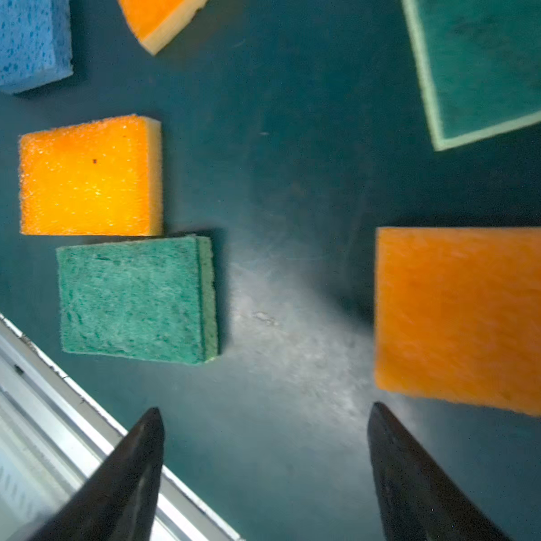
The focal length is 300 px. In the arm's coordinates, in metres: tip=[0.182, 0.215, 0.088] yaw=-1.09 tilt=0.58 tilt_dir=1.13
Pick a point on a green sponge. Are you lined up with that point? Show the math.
Green sponge: at (135, 290)
Where the gripper would land: (312, 351)
Offset right in the image ~ -0.111 m
Offset up in the image ~ 0.027 m
Image right, in the arm's axes = (cos(yaw), sin(yaw)) = (cos(-1.09), sin(-1.09)) = (0.462, -0.887)
Image up, in the arm's axes = (-sin(yaw), cos(yaw)) = (0.887, 0.462)
Move = offset right * image right + offset up * image up = -0.111 * (0.462, -0.887) + 0.027 * (0.887, 0.462) = (-0.027, 0.111) m
Goal = tip + move = (0.182, 0.215) + (-0.027, 0.111) = (0.155, 0.326) m
Length of the move = sqrt((-0.027)**2 + 0.111**2) = 0.114 m
Lined up (within 0.02 m)? 0.114 >= 0.02, so no
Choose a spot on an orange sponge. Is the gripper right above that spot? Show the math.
Orange sponge: at (534, 322)
Where the gripper would land: (312, 351)
Offset right in the image ~ 0.090 m
Offset up in the image ~ 0.028 m
Image right, in the arm's axes = (cos(yaw), sin(yaw)) = (cos(-1.09), sin(-1.09)) = (0.462, -0.887)
Image up, in the arm's axes = (-sin(yaw), cos(yaw)) = (0.887, 0.462)
Move = offset right * image right + offset up * image up = 0.090 * (0.462, -0.887) + 0.028 * (0.887, 0.462) = (0.066, -0.067) m
Goal = tip + move = (0.182, 0.215) + (0.066, -0.067) = (0.248, 0.148) m
Length of the move = sqrt(0.066**2 + (-0.067)**2) = 0.094 m
Lined up (within 0.02 m)? 0.094 >= 0.02, so no
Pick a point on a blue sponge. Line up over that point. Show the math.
Blue sponge: at (29, 25)
Where the gripper would land: (312, 351)
Offset right in the image ~ -0.209 m
Offset up in the image ~ 0.206 m
Image right, in the arm's axes = (cos(yaw), sin(yaw)) = (cos(-1.09), sin(-1.09)) = (0.462, -0.887)
Image up, in the arm's axes = (-sin(yaw), cos(yaw)) = (0.887, 0.462)
Move = offset right * image right + offset up * image up = -0.209 * (0.462, -0.887) + 0.206 * (0.887, 0.462) = (0.086, 0.281) m
Goal = tip + move = (0.182, 0.215) + (0.086, 0.281) = (0.268, 0.496) m
Length of the move = sqrt(0.086**2 + 0.281**2) = 0.294 m
Lined up already (within 0.02 m)? 0.294 >= 0.02, so no
